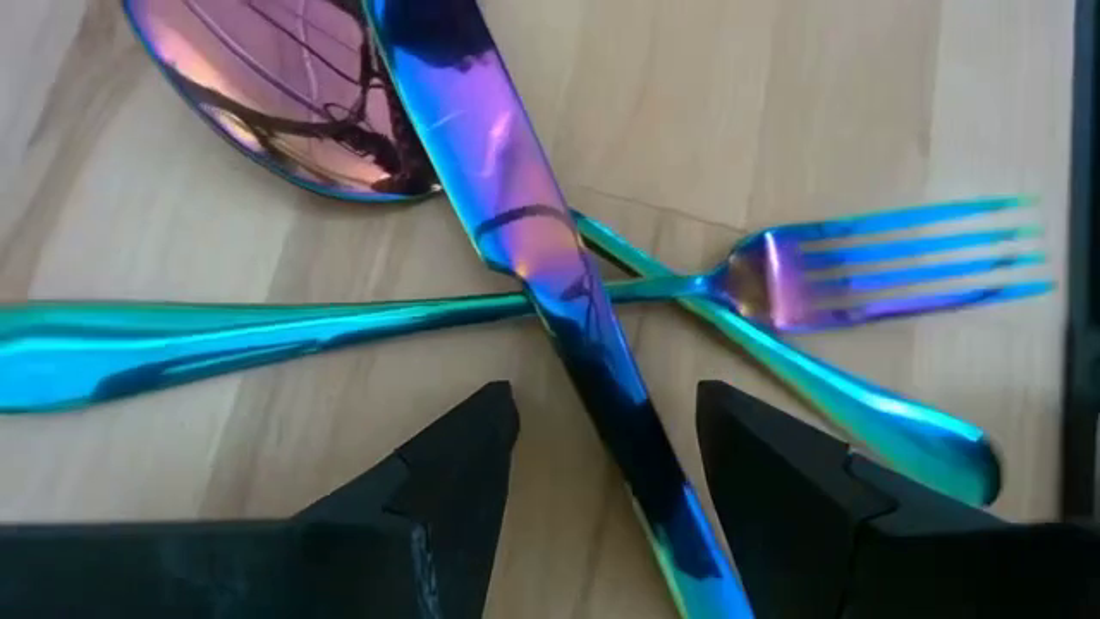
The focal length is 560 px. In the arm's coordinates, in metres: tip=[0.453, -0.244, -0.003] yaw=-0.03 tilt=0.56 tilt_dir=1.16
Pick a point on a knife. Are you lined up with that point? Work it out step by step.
Knife: pixel (568, 294)
Where the gripper would land: (606, 412)
Gap right in the image ~ -0.012 m
Gap up in the image ~ 0.021 m
Image right, in the arm's axes = (cos(yaw), sin(yaw)) = (cos(-0.03), sin(-0.03)) = (1.000, -0.030)
Image up, in the arm's axes = (-sin(yaw), cos(yaw)) = (0.030, 1.000)
Move = gap right * image right + gap up * image up = -0.012 * (1.000, -0.030) + 0.021 * (0.030, 1.000) = (-0.011, 0.021) m
Target = tip + move = (0.453, -0.244) + (-0.011, 0.021) = (0.442, -0.223) m
Length of the move = sqrt((-0.011)**2 + 0.021**2) = 0.024 m
Lined up (within 0.02 m)? 0.024 >= 0.02, so no
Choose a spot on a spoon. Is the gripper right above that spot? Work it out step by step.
Spoon: pixel (275, 104)
Where the gripper would land: (606, 412)
Gap right in the image ~ -0.062 m
Gap up in the image ~ 0.051 m
Image right, in the arm's axes = (cos(yaw), sin(yaw)) = (cos(-0.03), sin(-0.03)) = (1.000, -0.030)
Image up, in the arm's axes = (-sin(yaw), cos(yaw)) = (0.030, 1.000)
Move = gap right * image right + gap up * image up = -0.062 * (1.000, -0.030) + 0.051 * (0.030, 1.000) = (-0.060, 0.053) m
Target = tip + move = (0.453, -0.244) + (-0.060, 0.053) = (0.393, -0.191) m
Length of the move = sqrt((-0.060)**2 + 0.053**2) = 0.080 m
Lined up (within 0.02 m)? 0.080 >= 0.02, so no
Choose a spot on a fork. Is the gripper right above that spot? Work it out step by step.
Fork: pixel (781, 284)
Where the gripper would land: (606, 412)
Gap right in the image ~ 0.035 m
Gap up in the image ~ 0.025 m
Image right, in the arm's axes = (cos(yaw), sin(yaw)) = (cos(-0.03), sin(-0.03)) = (1.000, -0.030)
Image up, in the arm's axes = (-sin(yaw), cos(yaw)) = (0.030, 1.000)
Move = gap right * image right + gap up * image up = 0.035 * (1.000, -0.030) + 0.025 * (0.030, 1.000) = (0.036, 0.024) m
Target = tip + move = (0.453, -0.244) + (0.036, 0.024) = (0.489, -0.220) m
Length of the move = sqrt(0.036**2 + 0.024**2) = 0.043 m
Lined up (within 0.02 m)? 0.043 >= 0.02, so no
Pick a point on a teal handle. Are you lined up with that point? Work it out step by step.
Teal handle: pixel (226, 336)
Where the gripper would land: (606, 412)
Gap right in the image ~ -0.068 m
Gap up in the image ~ 0.013 m
Image right, in the arm's axes = (cos(yaw), sin(yaw)) = (cos(-0.03), sin(-0.03)) = (1.000, -0.030)
Image up, in the arm's axes = (-sin(yaw), cos(yaw)) = (0.030, 1.000)
Move = gap right * image right + gap up * image up = -0.068 * (1.000, -0.030) + 0.013 * (0.030, 1.000) = (-0.068, 0.015) m
Target = tip + move = (0.453, -0.244) + (-0.068, 0.015) = (0.385, -0.229) m
Length of the move = sqrt((-0.068)**2 + 0.015**2) = 0.070 m
Lined up (within 0.02 m)? 0.070 >= 0.02, so no
